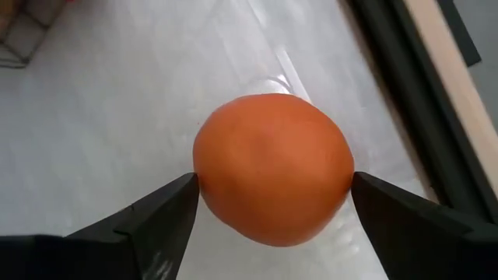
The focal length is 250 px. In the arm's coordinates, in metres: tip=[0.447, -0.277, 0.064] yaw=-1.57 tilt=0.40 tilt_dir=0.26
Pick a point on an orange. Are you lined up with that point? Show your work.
Orange: pixel (270, 165)
Where the gripper would land: (276, 184)
Gap right in the picture ≈ -0.002 m
Gap up in the picture ≈ 0.009 m
Picture right, in the arm's axes = (cos(yaw), sin(yaw)) = (cos(-1.57), sin(-1.57)) = (0.001, -1.000)
Picture up, in the arm's axes = (-sin(yaw), cos(yaw)) = (1.000, 0.001)
Move = gap right × picture right + gap up × picture up = -0.002 × (0.001, -1.000) + 0.009 × (1.000, 0.001) = (0.009, 0.002) m
New position = tip + move = (0.447, -0.277) + (0.009, 0.002) = (0.456, -0.275) m
Length of the move = √(0.009² + 0.002²) = 0.009 m
Lined up (within 0.02 m)? 0.009 < 0.02, so yes
